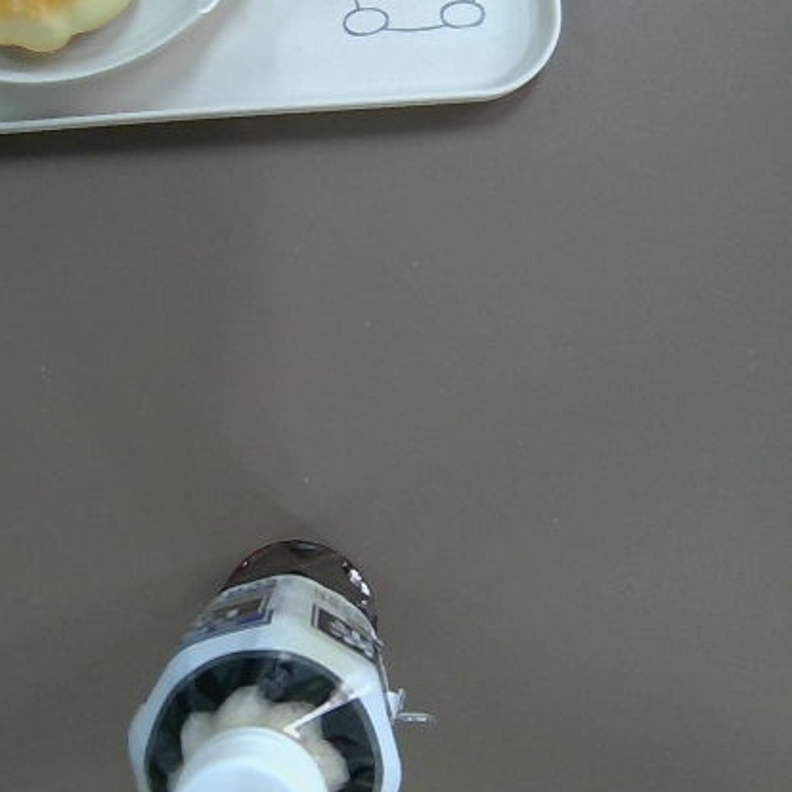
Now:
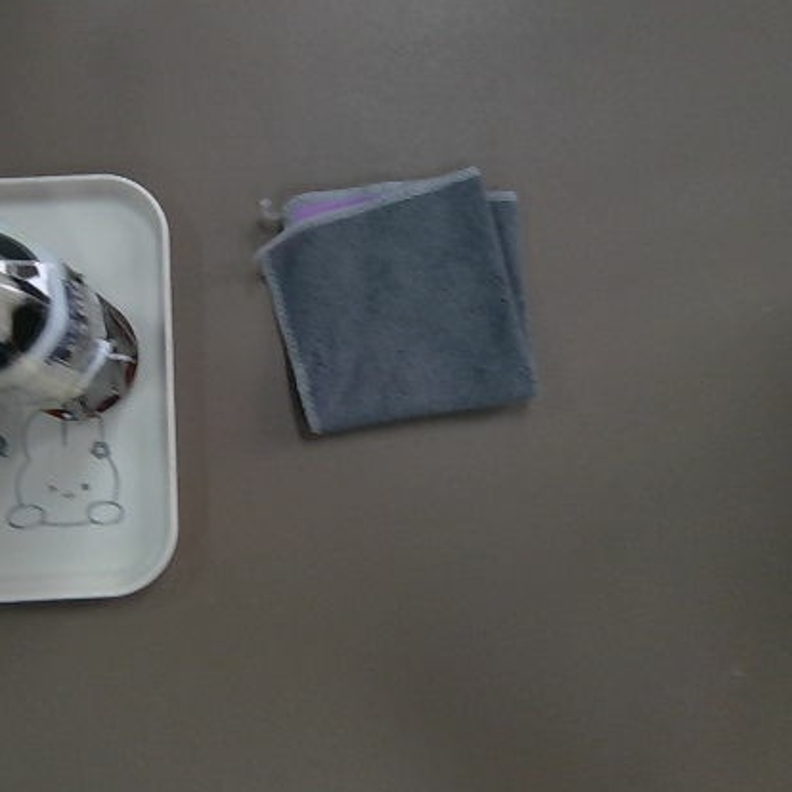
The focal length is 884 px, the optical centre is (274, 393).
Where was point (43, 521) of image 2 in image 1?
[386, 26]
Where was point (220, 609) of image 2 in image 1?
[609, 125]
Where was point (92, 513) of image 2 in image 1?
[447, 15]
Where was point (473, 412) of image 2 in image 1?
out of view
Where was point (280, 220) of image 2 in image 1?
out of view
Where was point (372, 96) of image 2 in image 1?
out of view
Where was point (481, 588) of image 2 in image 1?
out of view
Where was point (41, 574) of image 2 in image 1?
[386, 86]
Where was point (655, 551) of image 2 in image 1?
out of view
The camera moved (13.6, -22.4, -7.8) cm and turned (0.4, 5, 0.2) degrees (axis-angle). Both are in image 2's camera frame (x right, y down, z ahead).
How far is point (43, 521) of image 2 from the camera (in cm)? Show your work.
Same point in image 1: (386, 26)
Lens distortion: small
Corrected for the turn = (386, 26) rotated by (-0.4, -5, -0.2) degrees = (307, 36)
Disparity in y = 36 - 521 = -485 px
Pixels from centre = 36 - 393 = -357 px
Depth = (focal length × move down - pixels from centre × move ahead) / disparity = (884 × (-22.4) - (-357) × (-7.8)) / (-485) = (-19801.6 - 2784.6) / (-485) = -22586.2 / (-485) = 46.6 cm
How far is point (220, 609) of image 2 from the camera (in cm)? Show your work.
Same point in image 1: (609, 125)
Lens distortion: small
Corrected for the turn = (609, 125) rotated by (-0.4, -5, -0.2) degrees = (522, 138)
Disparity in y = 138 - 609 = -471 px
Pixels from centre = 138 - 393 = -255 px
Depth = (focal length × move down - pixels from centre × move ahead) / disparity = (884 × (-22.4) - (-255) × (-7.8)) / (-471) = (-19801.6 - 1989) / (-471) = -21790.6 / (-471) = 46.3 cm
